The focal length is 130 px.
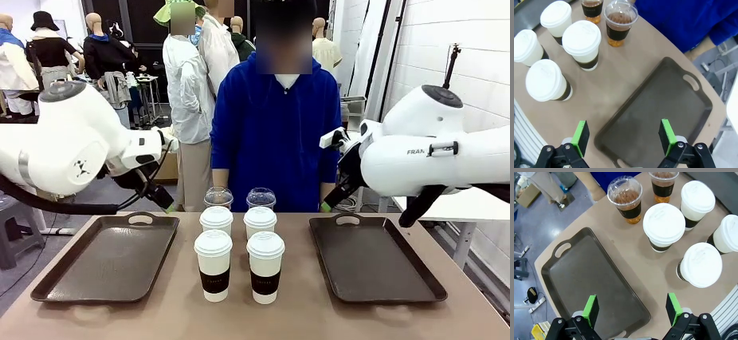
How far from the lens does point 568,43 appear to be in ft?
0.780

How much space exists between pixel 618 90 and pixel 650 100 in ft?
0.358

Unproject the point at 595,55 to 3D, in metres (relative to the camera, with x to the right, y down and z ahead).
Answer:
(-0.078, -0.081, 0.312)

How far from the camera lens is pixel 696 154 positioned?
0.079 metres

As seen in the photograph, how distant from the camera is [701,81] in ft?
1.539

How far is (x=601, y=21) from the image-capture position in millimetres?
447

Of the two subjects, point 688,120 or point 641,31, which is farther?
point 641,31

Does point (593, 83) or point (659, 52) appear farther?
point (659, 52)

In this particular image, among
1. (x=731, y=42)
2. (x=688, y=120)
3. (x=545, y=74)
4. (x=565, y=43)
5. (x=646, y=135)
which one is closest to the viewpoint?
(x=545, y=74)

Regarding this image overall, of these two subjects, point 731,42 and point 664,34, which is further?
point 731,42

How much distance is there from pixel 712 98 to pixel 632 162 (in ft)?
1.363

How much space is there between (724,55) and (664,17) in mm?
2180

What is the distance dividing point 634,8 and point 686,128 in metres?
0.429

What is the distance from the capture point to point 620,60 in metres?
0.427

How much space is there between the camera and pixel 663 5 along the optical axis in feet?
1.316

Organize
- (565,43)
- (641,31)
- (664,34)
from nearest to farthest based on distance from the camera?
(565,43) → (641,31) → (664,34)

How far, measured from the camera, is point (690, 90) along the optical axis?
448 mm

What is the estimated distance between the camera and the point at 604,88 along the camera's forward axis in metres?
0.400

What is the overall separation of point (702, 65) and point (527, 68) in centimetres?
196.5

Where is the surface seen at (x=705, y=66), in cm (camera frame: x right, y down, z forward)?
(117.8, -30.9, 160.8)

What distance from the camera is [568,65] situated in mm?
394

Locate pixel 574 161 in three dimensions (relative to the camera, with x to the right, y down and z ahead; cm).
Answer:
(-3.5, 5.0, 7.1)

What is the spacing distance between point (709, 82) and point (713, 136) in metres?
0.847
